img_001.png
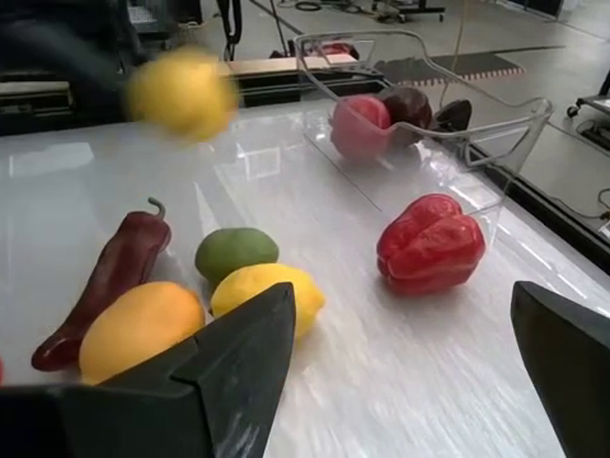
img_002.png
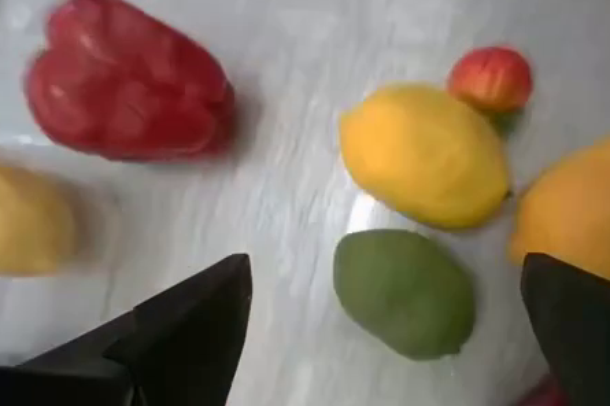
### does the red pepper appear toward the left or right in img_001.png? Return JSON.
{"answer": "right"}

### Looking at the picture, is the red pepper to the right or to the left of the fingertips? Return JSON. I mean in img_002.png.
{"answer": "left"}

